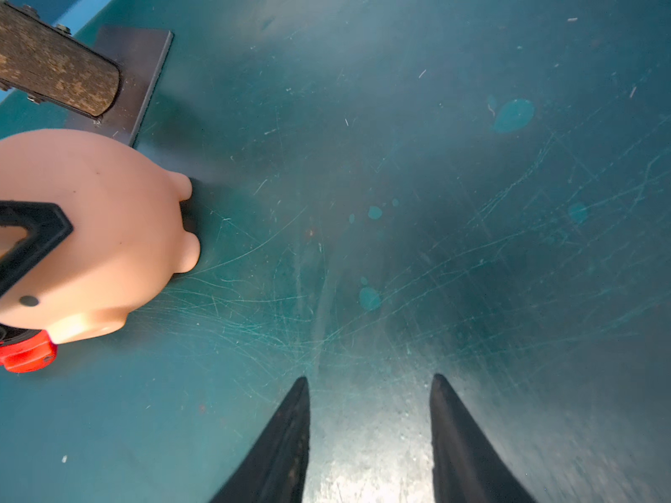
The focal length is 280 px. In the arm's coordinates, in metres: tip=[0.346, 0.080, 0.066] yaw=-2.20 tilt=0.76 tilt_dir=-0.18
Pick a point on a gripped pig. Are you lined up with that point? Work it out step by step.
Gripped pig: at (91, 217)
Going straight down, the gripper lands at: (405, 366)
Gap right in the picture ≈ -0.147 m
Gap up in the picture ≈ 0.070 m
Picture right, in the arm's axes = (cos(yaw), sin(yaw)) = (cos(-2.20), sin(-2.20)) = (-0.589, -0.808)
Picture up, in the arm's axes = (-sin(yaw), cos(yaw)) = (0.808, -0.589)
Move = gap right * picture right + gap up * picture up = -0.147 * (-0.589, -0.808) + 0.070 * (0.808, -0.589) = (0.143, 0.078) m
New position = tip + move = (0.346, 0.080) + (0.143, 0.078) = (0.489, 0.158) m
Distance to move = sqrt(0.143^2 + 0.078^2) = 0.163 m
Lined up (within 0.02 m)? 0.163 >= 0.02, so no
